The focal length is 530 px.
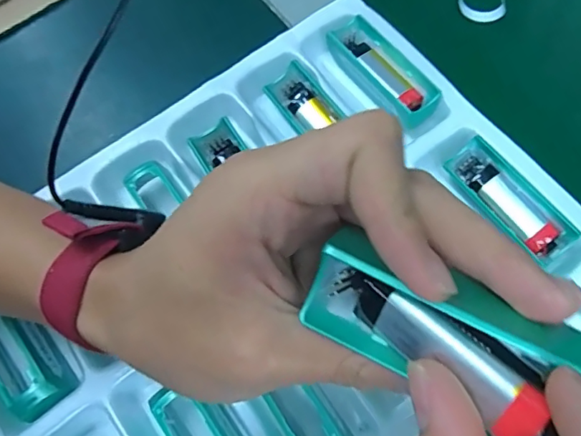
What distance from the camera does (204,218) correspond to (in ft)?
0.468

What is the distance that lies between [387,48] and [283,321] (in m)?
0.230

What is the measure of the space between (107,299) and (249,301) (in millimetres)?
56

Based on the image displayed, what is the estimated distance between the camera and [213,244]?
0.465ft

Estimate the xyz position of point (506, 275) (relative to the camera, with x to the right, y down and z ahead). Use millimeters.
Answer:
(55, 15, 130)

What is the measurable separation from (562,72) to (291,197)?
1.003m

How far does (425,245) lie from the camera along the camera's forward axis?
126 mm

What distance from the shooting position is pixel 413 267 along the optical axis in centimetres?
12.3

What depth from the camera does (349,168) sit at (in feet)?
0.417

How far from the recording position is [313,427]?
0.273 metres

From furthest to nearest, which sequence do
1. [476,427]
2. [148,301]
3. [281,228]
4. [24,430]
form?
[24,430] > [148,301] > [281,228] > [476,427]

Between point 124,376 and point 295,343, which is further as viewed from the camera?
point 124,376

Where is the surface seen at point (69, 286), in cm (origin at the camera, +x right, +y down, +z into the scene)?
(-7.5, 2.3, 19.1)

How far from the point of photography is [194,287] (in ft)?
0.488

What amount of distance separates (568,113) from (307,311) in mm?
1028

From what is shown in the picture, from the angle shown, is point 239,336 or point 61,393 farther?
point 61,393

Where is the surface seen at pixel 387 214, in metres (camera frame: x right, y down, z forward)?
(0.023, -0.001, 0.124)

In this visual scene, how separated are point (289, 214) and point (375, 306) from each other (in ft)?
0.111

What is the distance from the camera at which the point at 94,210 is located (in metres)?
0.200

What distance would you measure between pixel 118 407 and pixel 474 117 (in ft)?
0.830

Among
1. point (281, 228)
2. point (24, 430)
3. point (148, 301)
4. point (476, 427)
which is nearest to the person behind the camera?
point (476, 427)

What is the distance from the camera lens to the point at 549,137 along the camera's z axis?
101.8cm
